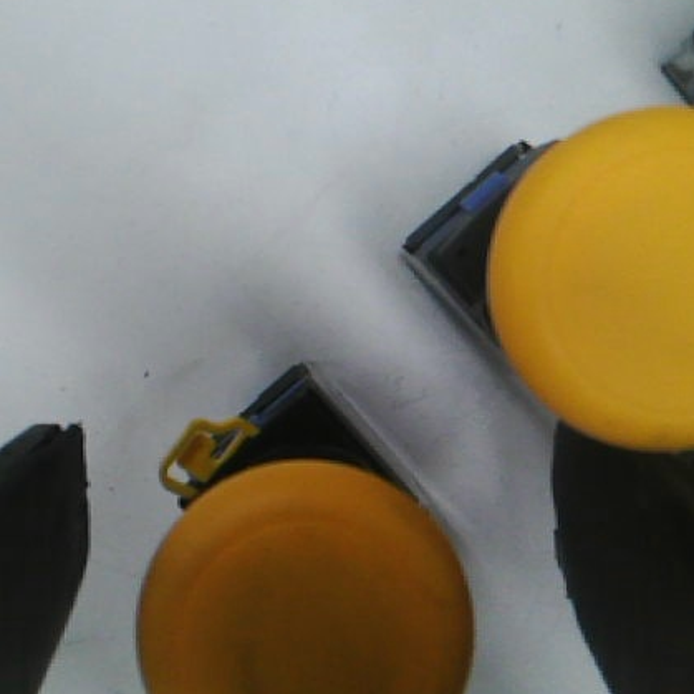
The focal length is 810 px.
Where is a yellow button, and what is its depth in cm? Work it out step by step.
Location: (665, 255)
Edge pixels: (665, 108), (665, 449)
Span in the image = 449 - 108 = 341 px
Actual span ≈ 3.8 cm
Distance from the camera = focal length * actual span / span in the image = 810 * 3.8 / 341 = 9.0 cm
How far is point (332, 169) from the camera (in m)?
0.164
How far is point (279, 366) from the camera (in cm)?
16.5
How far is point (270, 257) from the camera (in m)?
0.164
